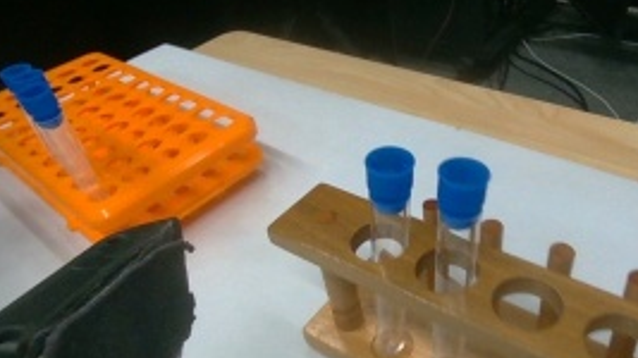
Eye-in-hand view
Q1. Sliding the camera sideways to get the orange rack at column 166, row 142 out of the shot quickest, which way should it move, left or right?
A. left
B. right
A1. B.

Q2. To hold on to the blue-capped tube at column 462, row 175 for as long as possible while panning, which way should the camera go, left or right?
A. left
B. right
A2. B.

